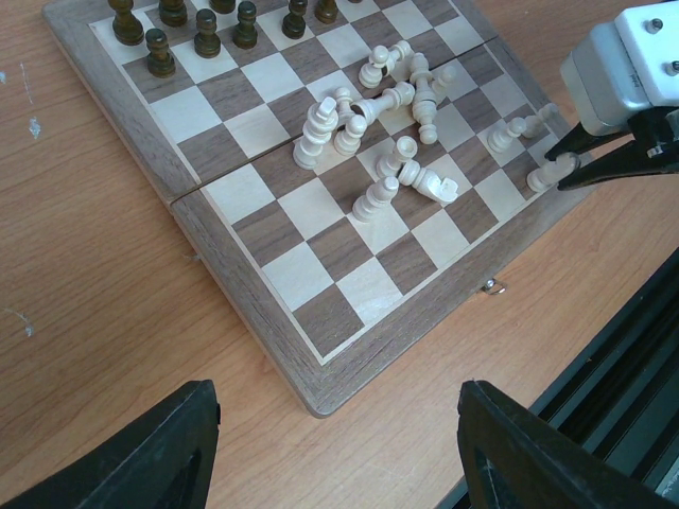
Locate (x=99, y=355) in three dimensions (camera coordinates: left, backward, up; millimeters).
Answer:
(127, -221, -53)

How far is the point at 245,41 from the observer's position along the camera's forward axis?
262mm

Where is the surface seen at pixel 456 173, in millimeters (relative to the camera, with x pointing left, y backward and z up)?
(-83, -284, 57)

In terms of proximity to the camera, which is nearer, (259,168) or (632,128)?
(632,128)

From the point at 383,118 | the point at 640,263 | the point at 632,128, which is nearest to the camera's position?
the point at 632,128

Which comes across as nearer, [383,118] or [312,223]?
[312,223]

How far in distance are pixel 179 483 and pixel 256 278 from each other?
0.15 m

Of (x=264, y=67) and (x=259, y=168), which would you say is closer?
(x=259, y=168)

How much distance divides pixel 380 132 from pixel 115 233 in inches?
6.95

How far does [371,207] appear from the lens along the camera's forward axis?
0.24 meters

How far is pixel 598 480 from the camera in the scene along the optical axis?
5.3 cm

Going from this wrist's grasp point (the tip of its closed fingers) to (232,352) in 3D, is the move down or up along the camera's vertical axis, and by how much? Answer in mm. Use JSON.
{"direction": "down", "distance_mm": 21}

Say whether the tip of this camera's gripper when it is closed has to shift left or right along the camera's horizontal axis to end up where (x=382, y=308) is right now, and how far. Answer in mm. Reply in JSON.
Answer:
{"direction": "right", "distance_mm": 27}

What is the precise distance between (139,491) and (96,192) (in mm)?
226

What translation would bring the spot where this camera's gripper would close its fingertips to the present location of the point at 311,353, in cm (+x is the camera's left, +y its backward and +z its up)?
(1.4, -13.0, -1.8)

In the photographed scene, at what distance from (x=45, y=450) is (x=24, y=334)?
5.9 centimetres

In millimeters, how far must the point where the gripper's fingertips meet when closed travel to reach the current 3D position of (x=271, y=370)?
154

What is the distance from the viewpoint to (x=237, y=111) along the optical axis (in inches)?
9.97

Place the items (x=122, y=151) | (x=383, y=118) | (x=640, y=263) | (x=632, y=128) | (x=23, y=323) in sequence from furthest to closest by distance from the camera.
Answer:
(x=640, y=263), (x=383, y=118), (x=122, y=151), (x=23, y=323), (x=632, y=128)

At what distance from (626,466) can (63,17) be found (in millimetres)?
466

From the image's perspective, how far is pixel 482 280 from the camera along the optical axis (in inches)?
10.51

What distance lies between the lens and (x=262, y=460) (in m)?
0.23

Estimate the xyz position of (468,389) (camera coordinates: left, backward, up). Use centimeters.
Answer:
(-2.9, -8.9, -2.9)

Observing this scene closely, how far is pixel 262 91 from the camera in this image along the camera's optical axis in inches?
10.29

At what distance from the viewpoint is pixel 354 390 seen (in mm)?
227

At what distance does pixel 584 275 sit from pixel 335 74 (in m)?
0.24

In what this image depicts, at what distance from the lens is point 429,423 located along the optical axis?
0.843 feet
